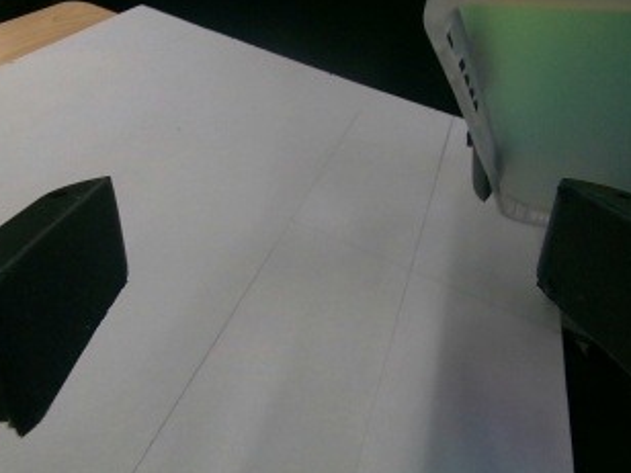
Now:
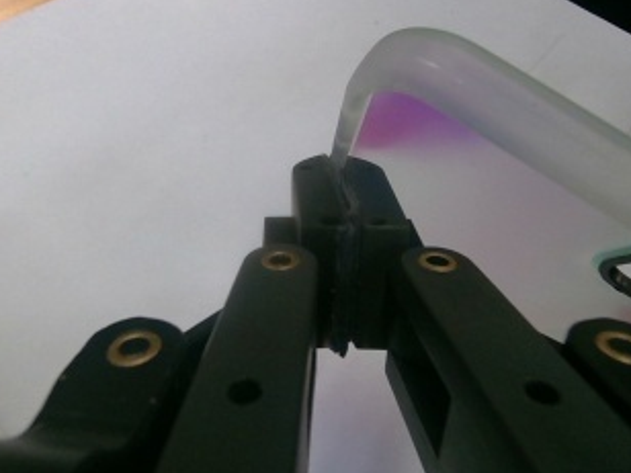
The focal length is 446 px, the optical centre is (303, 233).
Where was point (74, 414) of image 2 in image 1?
on the gripper
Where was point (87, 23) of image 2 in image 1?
out of view
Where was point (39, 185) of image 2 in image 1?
out of view
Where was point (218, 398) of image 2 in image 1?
on the gripper
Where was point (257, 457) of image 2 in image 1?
on the gripper
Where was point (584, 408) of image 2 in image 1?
on the gripper
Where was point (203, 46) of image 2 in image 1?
out of view
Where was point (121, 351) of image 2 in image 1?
on the gripper
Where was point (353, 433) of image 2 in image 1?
out of view
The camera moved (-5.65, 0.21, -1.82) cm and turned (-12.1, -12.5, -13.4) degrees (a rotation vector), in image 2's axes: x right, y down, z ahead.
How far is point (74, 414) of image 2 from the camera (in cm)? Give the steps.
In image 1: it moves with the camera, so can't triangulate
Depth by eye: about 5.3 cm
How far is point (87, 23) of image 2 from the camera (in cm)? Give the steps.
In image 1: out of view, so can't triangulate
Depth by eye: about 32.3 cm
